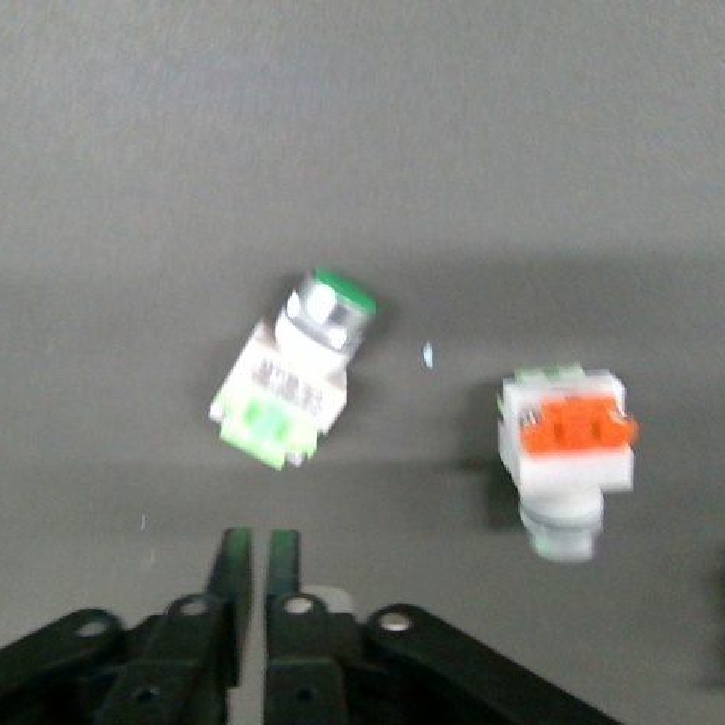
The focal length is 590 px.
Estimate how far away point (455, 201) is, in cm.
19.5
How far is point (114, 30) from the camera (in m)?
0.184
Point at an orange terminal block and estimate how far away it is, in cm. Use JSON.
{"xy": [571, 423], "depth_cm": 18.7}
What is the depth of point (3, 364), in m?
0.225
